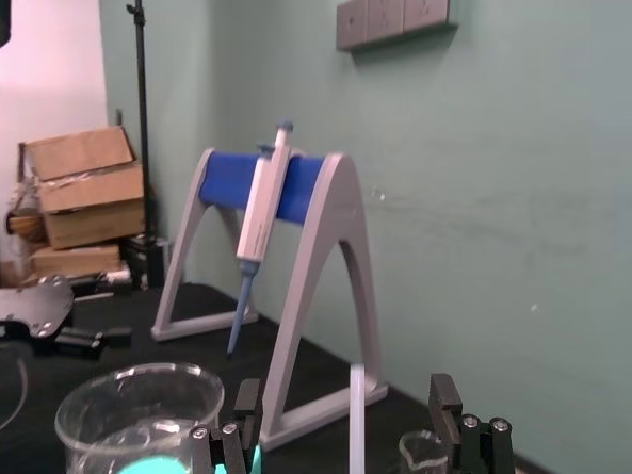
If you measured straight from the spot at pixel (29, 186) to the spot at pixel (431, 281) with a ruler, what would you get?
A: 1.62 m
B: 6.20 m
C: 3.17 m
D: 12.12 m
A
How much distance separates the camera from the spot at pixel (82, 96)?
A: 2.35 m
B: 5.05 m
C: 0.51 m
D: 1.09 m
A
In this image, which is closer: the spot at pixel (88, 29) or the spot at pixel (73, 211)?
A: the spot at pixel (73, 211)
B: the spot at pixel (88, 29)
A
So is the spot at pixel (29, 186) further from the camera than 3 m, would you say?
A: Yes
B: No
B
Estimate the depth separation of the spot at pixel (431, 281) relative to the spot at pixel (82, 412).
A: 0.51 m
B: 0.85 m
A
